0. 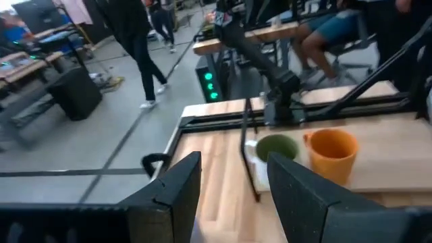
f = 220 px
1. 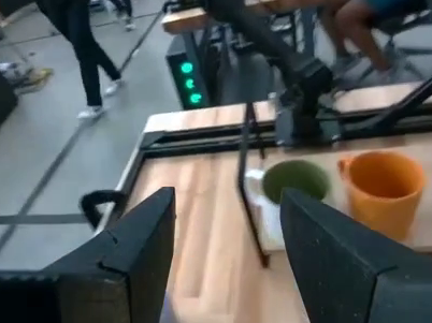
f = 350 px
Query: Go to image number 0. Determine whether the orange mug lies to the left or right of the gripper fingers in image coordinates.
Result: right
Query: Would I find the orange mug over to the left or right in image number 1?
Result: right
